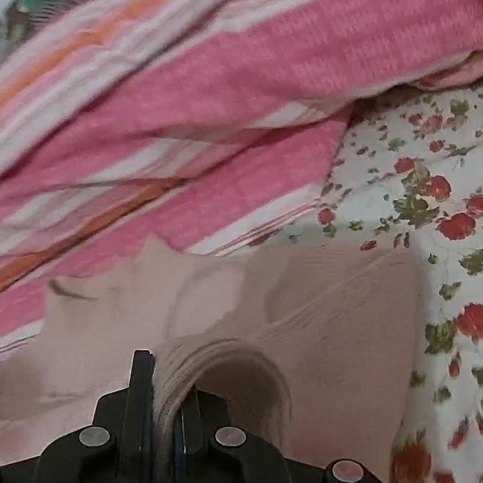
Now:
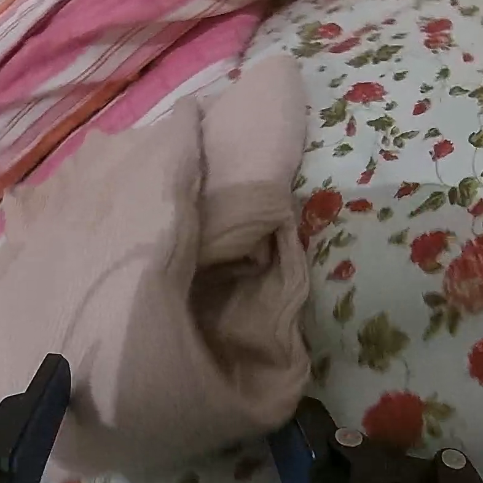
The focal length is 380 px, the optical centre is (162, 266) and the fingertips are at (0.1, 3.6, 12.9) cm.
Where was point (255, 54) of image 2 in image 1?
[348, 188]
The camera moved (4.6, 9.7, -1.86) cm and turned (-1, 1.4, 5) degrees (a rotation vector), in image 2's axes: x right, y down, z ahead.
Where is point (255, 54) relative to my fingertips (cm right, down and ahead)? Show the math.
In image 1: (348, 188)
Lens distortion: too large to triangulate
Depth ≈ 26.3 cm
Right of the camera ≈ 7.5 cm
Down from the camera ≈ -16.9 cm
From the fingertips = (right, down, depth) - fingertips = (7.5, -16.9, 26.3) - (0.1, 3.6, 12.9) = (7.4, -20.5, 13.4) cm
Would the fingertips close on that exact spot? no
